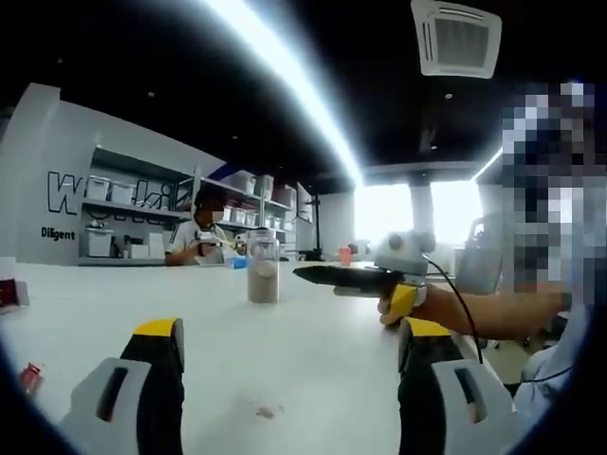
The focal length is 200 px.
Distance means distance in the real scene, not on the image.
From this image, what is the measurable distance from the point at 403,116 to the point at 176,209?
151.60 inches

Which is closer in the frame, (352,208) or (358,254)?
(358,254)

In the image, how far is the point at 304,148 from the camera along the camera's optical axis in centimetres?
378.4

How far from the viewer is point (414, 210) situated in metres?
4.711

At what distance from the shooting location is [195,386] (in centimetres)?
11.9

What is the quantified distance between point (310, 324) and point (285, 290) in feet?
0.926

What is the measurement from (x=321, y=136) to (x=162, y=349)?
148.22 inches

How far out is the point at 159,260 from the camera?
5.854 ft

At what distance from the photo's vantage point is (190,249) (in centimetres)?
114.2

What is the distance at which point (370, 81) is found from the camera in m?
1.879

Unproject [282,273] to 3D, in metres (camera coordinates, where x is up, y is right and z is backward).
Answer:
(-0.221, -0.080, -0.987)

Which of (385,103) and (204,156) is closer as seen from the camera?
(385,103)

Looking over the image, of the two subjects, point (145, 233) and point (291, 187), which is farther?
point (291, 187)

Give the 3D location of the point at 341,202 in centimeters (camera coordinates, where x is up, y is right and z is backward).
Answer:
(77.6, 125.3, -558.7)

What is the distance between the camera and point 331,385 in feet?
0.457

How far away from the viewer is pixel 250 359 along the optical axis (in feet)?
0.609

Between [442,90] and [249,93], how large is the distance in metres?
2.624
